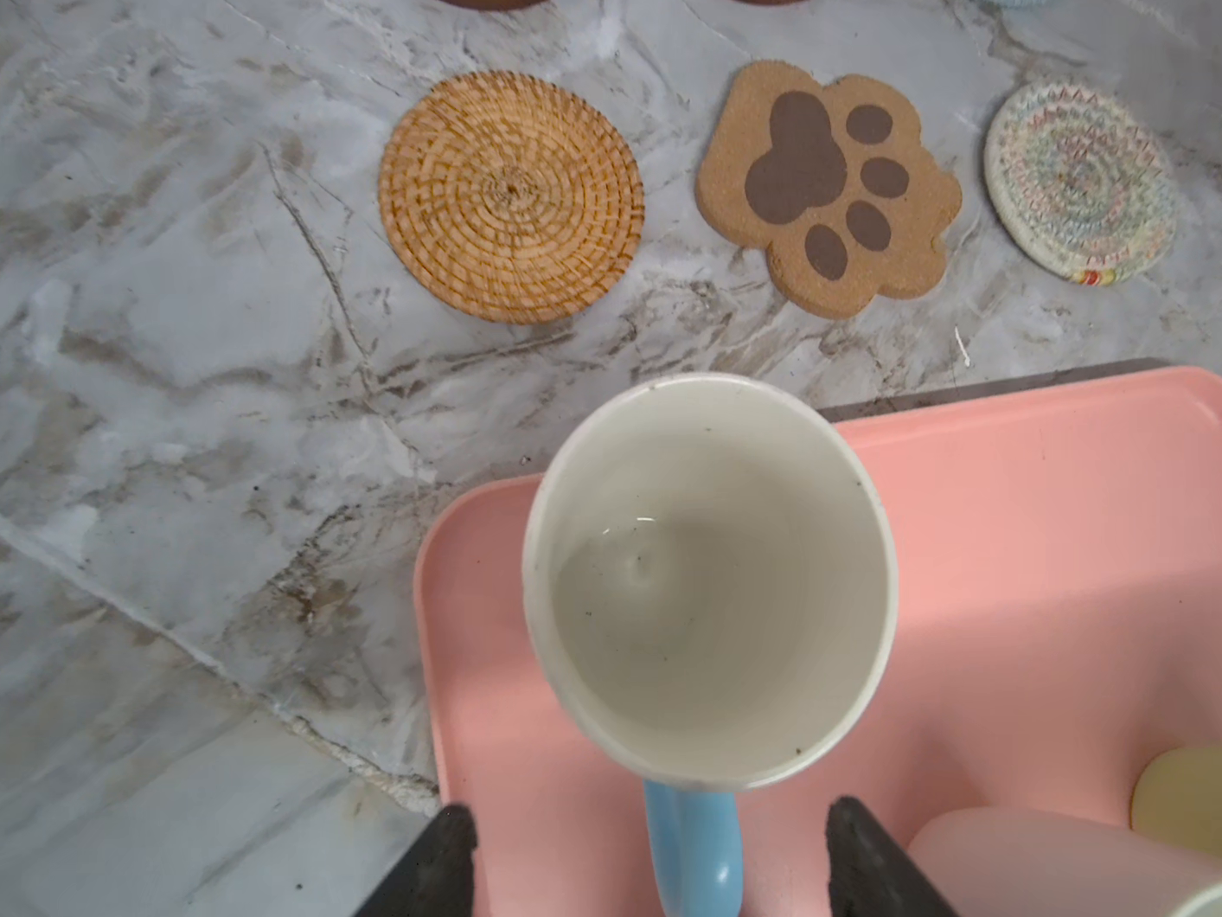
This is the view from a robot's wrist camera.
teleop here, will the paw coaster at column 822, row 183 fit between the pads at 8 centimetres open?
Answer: no
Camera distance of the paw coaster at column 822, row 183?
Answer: around 26.3 centimetres
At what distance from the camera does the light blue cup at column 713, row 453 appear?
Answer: around 15.9 centimetres
